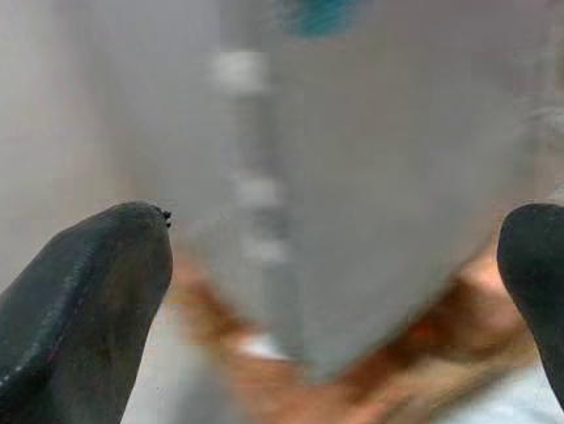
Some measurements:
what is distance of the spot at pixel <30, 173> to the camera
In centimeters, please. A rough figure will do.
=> The camera is 88 cm from the spot at pixel <30, 173>.
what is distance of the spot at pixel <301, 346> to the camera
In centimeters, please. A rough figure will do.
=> The camera is 65 cm from the spot at pixel <301, 346>.
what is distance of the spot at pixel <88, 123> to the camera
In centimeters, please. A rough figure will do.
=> The camera is 88 cm from the spot at pixel <88, 123>.
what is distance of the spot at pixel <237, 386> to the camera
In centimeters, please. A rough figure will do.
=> The camera is 84 cm from the spot at pixel <237, 386>.
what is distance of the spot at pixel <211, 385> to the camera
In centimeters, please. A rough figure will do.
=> The camera is 95 cm from the spot at pixel <211, 385>.
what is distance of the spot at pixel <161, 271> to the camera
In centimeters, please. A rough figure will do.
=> The camera is 10 cm from the spot at pixel <161, 271>.
